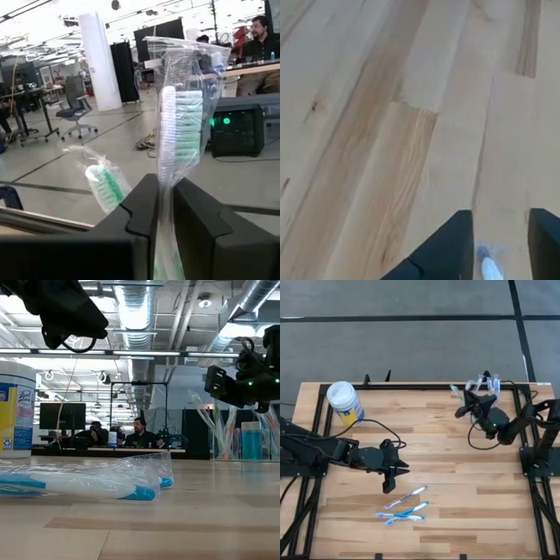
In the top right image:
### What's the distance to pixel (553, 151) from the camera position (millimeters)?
341 mm.

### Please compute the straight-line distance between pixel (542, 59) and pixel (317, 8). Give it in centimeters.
24.2 cm.

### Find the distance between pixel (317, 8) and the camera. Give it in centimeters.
41.9 cm.

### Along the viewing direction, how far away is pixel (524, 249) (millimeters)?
283 mm.

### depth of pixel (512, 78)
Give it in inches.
15.4 in.

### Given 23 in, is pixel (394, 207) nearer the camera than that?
Yes.

